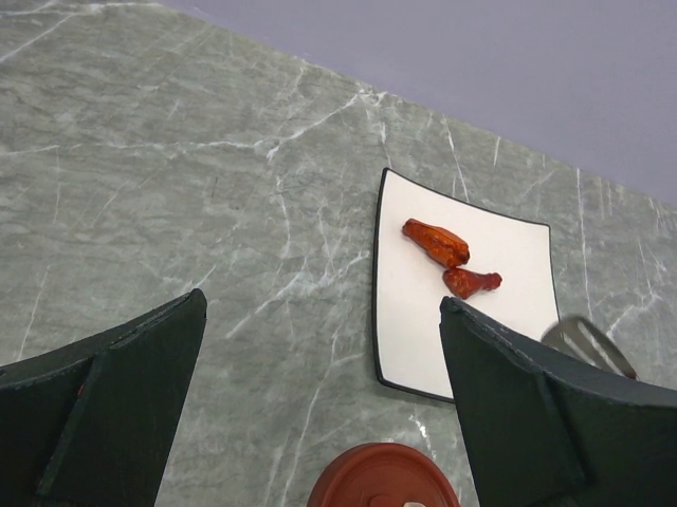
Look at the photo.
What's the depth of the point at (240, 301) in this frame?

12.5 inches.

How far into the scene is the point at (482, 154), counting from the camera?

20.9 inches.

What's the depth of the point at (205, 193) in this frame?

13.7 inches.

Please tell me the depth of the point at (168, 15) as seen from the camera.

16.7 inches.

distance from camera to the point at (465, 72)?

19.6 inches.

